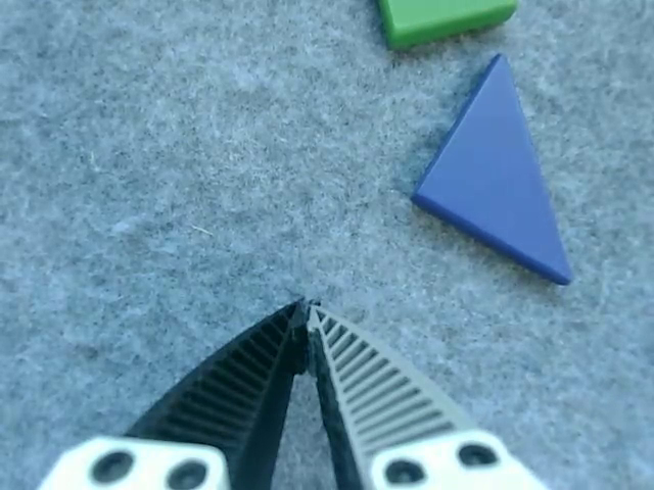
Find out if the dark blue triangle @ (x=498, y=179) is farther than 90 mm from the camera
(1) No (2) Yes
2
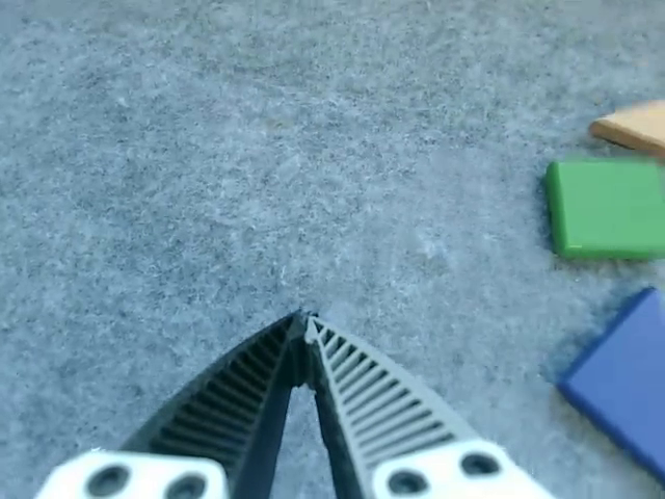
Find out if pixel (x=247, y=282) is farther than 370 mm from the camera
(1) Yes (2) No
2
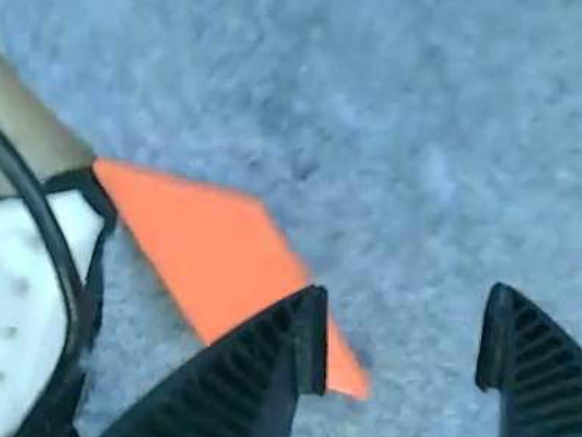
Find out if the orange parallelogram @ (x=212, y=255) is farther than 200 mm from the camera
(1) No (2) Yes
1
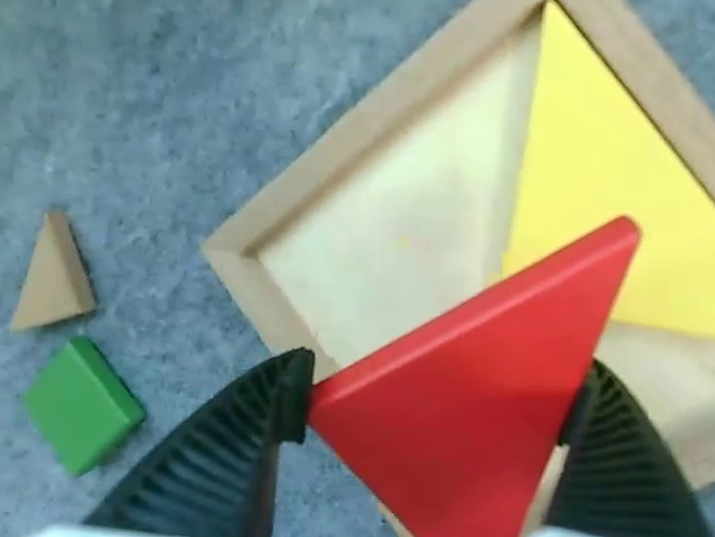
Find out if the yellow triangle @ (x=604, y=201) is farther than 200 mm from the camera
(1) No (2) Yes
1
